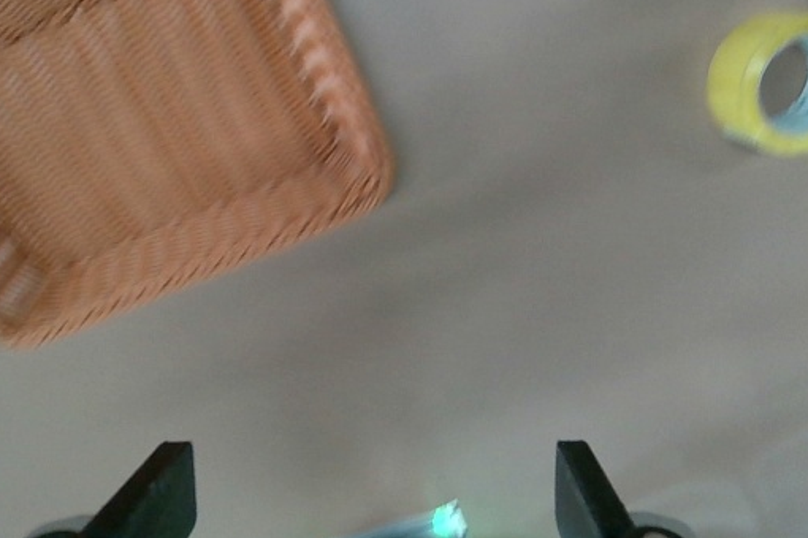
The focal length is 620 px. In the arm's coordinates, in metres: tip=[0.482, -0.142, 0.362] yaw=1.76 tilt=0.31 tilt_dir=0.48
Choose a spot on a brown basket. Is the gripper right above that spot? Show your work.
Brown basket: pixel (137, 106)
Where the gripper would land: (361, 152)
Gap right in the image: about -0.168 m
Gap up in the image: about 0.031 m
Image right, in the arm's axes = (cos(yaw), sin(yaw)) = (cos(1.76), sin(1.76)) = (-0.188, 0.982)
Image up, in the arm's axes = (-sin(yaw), cos(yaw)) = (-0.982, -0.188)
Move = gap right * image right + gap up * image up = -0.168 * (-0.188, 0.982) + 0.031 * (-0.982, -0.188) = (0.001, -0.171) m
Goal = tip + move = (0.482, -0.142) + (0.001, -0.171) = (0.483, -0.313) m
Distance to move = sqrt(0.001^2 + (-0.171)^2) = 0.171 m
Lined up (within 0.02 m)? 0.171 >= 0.02, so no
